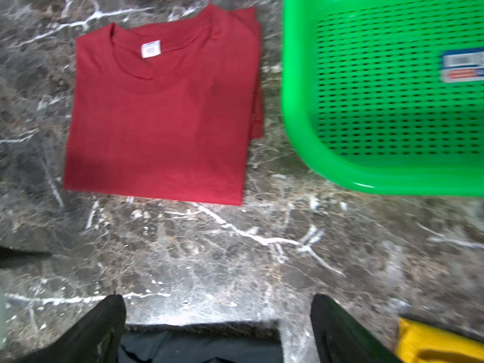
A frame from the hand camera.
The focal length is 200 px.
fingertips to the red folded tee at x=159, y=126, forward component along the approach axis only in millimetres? 222mm along the approach axis.
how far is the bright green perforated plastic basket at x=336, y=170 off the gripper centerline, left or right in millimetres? 85mm right, more or less.
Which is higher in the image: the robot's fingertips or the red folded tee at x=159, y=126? The red folded tee at x=159, y=126 is higher in the image.
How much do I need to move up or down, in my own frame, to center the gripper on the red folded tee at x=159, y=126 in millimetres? Move 30mm up.
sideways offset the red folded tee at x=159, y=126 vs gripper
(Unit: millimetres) It's 79mm left.
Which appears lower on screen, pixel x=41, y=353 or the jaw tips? In the picture, pixel x=41, y=353 appears lower than the jaw tips.
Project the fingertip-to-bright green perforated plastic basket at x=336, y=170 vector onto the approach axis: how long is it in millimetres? 71mm from the fingertips.
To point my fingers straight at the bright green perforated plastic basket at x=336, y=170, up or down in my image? It has to go up to point at the bright green perforated plastic basket at x=336, y=170.
